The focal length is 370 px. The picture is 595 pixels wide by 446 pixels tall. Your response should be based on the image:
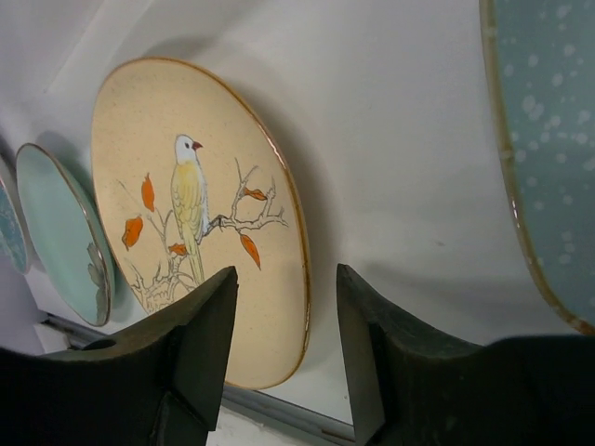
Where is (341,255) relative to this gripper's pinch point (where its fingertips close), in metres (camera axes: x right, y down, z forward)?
(0.025, -0.005, 0.025)

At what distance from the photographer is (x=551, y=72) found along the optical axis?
0.338ft

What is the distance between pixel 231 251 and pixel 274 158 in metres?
0.083

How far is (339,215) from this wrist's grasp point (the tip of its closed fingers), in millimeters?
38

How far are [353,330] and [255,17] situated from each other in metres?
0.140

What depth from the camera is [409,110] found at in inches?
5.20

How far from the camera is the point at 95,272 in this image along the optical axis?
39.6cm

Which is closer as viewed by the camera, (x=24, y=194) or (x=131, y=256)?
(x=131, y=256)

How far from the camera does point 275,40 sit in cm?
15.9

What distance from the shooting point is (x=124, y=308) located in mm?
385

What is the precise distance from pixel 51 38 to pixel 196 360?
320 mm

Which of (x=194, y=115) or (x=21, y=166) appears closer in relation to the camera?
(x=194, y=115)

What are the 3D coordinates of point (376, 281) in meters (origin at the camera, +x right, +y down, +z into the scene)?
(0.035, 0.025, 0.166)

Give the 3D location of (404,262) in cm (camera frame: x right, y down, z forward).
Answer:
(4.4, 1.5, 15.4)

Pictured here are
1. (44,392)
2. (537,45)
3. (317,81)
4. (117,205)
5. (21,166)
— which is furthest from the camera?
(21,166)

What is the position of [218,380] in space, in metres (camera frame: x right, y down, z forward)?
(-0.025, 0.049, 0.116)

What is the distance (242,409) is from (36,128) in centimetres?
35.2

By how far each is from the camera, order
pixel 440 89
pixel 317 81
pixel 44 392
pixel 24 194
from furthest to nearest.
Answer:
pixel 24 194, pixel 317 81, pixel 440 89, pixel 44 392

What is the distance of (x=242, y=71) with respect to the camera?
6.95 inches

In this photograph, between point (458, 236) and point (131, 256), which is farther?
point (131, 256)

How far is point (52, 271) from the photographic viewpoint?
19.20 inches

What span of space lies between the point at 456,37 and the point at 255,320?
173mm

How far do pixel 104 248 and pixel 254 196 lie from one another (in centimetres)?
20.3

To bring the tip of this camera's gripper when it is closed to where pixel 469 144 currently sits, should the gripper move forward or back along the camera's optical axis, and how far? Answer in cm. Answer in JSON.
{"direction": "back", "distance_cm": 2.6}

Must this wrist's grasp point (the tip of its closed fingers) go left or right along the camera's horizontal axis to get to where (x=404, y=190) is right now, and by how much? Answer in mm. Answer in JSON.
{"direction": "right", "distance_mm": 46}

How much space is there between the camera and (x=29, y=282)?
0.672 metres

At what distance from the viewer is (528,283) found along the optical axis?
125 millimetres
